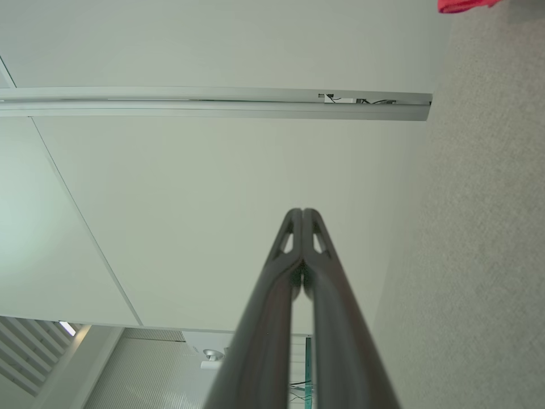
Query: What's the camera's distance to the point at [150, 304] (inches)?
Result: The point at [150, 304] sits about 49.5 inches away.
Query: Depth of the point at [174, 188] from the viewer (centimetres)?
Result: It's roughly 87.1 centimetres from the lens.
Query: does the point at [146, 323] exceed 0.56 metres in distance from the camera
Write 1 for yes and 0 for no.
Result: 1
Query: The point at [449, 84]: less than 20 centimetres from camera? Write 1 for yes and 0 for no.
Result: 0
